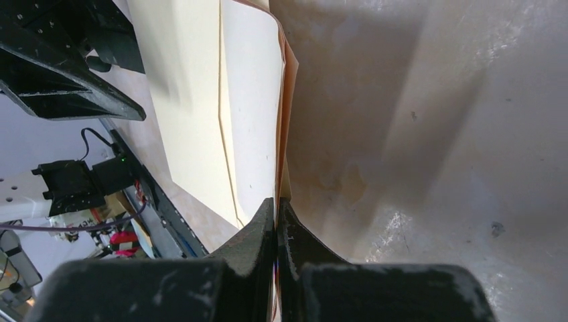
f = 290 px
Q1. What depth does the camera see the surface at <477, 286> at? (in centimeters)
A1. The camera is 3.3 centimeters from the surface at <477, 286>.

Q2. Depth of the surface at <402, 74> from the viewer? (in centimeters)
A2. Maybe 9.4 centimeters.

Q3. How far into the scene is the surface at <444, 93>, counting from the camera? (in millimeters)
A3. The depth is 87 millimeters.

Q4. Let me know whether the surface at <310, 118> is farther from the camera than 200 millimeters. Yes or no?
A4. no

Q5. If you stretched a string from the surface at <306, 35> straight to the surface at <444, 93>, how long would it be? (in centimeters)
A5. 5.9 centimeters

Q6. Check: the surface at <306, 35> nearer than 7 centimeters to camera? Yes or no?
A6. no

